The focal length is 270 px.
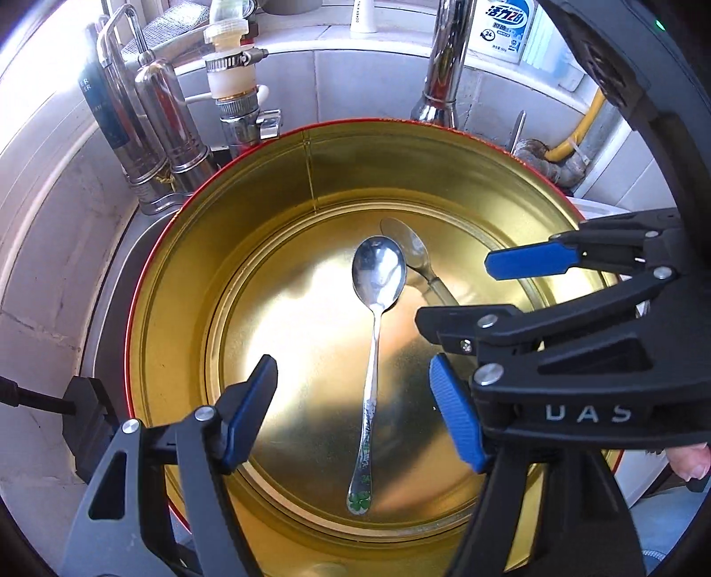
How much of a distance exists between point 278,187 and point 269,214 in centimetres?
2.4

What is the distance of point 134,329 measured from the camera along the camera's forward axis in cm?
9.2

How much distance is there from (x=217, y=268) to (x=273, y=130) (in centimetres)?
10.3

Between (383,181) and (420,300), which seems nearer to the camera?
(420,300)

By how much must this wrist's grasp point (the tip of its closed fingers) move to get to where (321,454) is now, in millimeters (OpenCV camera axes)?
(-18, 64, 13)

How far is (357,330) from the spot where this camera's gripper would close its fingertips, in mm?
50

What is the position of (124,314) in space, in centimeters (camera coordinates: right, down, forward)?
(-25.9, 2.7, 22.8)

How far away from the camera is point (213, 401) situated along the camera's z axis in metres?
0.15

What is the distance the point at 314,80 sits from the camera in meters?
0.26

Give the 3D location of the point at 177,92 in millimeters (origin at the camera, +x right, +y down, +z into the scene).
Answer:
(-180, -204, 180)

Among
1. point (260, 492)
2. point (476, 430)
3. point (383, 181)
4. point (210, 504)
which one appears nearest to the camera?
point (210, 504)

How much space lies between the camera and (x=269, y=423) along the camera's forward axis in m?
0.15

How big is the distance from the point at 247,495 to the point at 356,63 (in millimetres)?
415

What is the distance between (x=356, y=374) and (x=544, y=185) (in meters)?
0.18

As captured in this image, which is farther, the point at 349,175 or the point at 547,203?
the point at 349,175

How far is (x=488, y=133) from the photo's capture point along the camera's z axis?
30.4cm

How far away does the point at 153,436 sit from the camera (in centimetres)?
6.5

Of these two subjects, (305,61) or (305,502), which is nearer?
(305,502)

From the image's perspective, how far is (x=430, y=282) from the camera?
19.2 cm

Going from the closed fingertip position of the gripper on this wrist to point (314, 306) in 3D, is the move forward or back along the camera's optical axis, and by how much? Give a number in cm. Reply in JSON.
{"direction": "forward", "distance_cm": 5.7}

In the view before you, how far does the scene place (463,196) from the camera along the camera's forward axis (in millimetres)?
205

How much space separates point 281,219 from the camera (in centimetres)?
21.2

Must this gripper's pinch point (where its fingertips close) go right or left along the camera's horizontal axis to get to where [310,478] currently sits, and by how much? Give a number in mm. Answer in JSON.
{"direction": "left", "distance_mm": 25}

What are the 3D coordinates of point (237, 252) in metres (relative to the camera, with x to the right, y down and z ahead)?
(-0.088, -0.029, 0.193)

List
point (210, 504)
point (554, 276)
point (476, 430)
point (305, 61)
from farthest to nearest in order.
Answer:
point (305, 61), point (554, 276), point (476, 430), point (210, 504)

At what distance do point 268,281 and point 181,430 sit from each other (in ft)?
0.47

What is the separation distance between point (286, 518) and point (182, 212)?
190mm
